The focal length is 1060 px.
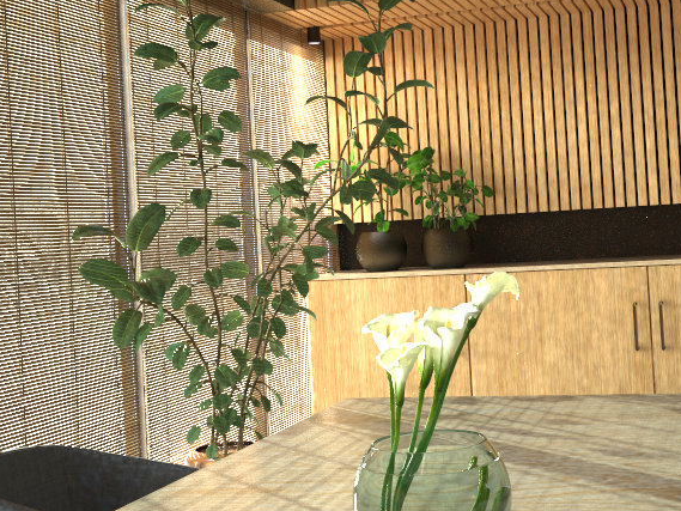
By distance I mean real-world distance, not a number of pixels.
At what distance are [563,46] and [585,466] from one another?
535 centimetres

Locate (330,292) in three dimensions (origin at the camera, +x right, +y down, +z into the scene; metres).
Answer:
(-0.06, 0.26, 7.61)

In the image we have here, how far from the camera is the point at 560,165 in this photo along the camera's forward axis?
24.9ft

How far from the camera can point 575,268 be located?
7.01 meters

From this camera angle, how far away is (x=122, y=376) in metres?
5.45

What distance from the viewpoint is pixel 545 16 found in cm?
756

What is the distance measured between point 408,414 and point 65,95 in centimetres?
245

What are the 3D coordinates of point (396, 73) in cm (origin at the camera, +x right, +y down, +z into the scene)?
(43, -138, 800)

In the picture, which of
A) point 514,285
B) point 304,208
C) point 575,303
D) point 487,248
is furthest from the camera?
point 487,248

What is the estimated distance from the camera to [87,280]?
5.05m

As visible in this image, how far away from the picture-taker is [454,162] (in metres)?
7.87

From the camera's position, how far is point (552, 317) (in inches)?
278

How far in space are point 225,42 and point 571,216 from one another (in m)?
2.87

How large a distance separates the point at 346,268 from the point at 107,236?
3281 mm

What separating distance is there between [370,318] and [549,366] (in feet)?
4.29

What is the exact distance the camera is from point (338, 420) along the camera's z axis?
144 inches

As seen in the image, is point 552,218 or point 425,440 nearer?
point 425,440

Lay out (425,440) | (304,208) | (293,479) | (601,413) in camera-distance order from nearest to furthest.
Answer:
(425,440) < (293,479) < (601,413) < (304,208)

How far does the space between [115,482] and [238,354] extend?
2076 millimetres

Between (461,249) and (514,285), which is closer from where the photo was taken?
(514,285)

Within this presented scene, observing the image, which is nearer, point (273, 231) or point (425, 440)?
point (425, 440)

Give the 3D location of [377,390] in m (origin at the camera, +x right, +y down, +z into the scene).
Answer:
(0.27, 0.95, 7.51)

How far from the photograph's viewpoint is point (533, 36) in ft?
25.0
